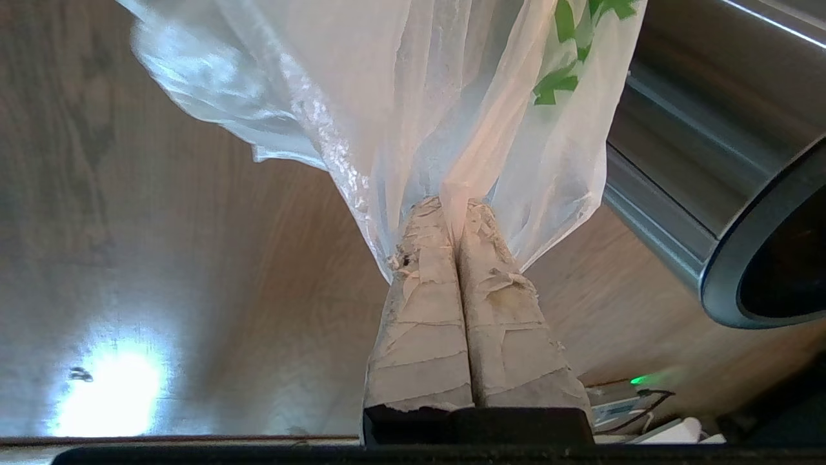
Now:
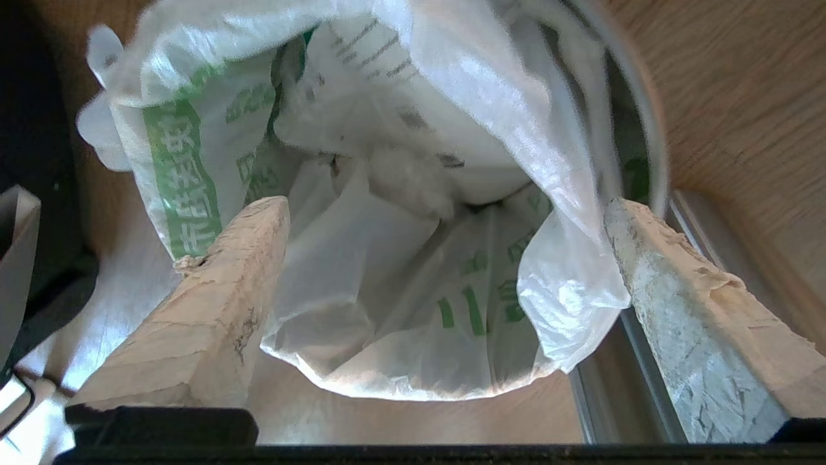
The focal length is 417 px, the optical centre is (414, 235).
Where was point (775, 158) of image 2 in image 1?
out of view
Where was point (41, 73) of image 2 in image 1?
out of view
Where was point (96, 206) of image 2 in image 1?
out of view
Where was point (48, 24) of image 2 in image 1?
out of view
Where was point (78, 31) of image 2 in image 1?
out of view
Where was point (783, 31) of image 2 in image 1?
out of view
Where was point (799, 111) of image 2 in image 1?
out of view
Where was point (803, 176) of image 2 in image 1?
out of view
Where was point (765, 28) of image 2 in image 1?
out of view
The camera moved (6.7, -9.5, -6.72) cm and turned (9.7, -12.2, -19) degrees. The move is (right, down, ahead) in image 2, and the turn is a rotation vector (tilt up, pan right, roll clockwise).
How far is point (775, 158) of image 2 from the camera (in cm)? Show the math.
Match in image 1: out of view, so can't triangulate
Estimated depth ≈ 41.8 cm
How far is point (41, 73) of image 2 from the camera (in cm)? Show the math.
Match in image 1: out of view, so can't triangulate
Estimated depth ≈ 47.1 cm
